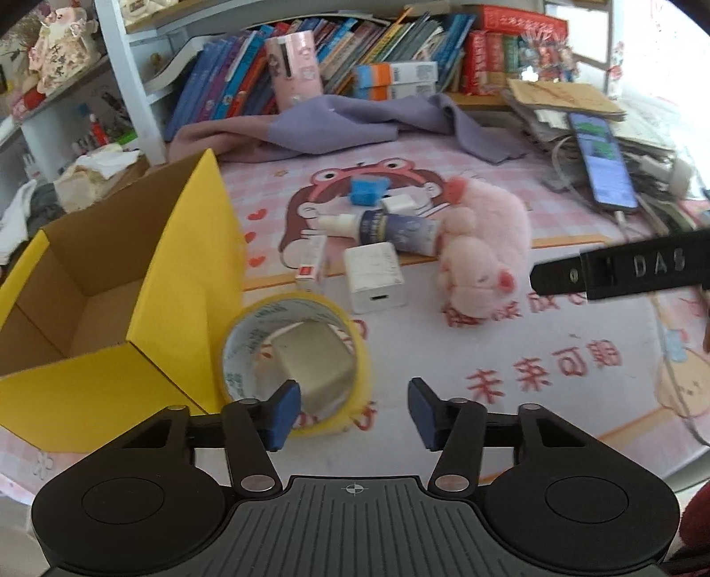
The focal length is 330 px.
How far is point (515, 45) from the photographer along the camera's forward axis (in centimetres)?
49.1

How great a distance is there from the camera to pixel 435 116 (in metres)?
0.470

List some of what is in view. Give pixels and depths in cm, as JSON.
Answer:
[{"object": "white charger", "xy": [375, 277], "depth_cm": 25.2}, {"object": "yellow cardboard box", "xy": [132, 320], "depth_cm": 11.7}, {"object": "yellow tape roll", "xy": [297, 362], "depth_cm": 20.6}, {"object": "spray bottle", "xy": [391, 231], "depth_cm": 28.6}]

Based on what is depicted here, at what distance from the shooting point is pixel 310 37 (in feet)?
1.376

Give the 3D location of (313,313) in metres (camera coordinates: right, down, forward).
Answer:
(-0.027, 0.004, 0.207)

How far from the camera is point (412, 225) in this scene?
0.921ft

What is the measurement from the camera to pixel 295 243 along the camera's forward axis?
1.103 feet

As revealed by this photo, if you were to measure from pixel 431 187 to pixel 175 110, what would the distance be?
0.567 metres

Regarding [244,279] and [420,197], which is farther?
[420,197]

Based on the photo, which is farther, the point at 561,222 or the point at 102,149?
the point at 102,149

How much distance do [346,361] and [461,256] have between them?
0.105 m

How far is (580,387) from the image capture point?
7.70 inches

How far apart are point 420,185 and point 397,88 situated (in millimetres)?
268

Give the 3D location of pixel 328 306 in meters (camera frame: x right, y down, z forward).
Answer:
(-0.017, 0.000, 0.187)

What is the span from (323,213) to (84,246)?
0.973 ft

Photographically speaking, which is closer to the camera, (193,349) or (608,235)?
(193,349)

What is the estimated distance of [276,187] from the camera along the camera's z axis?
0.424m

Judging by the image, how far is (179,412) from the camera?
0.285 feet
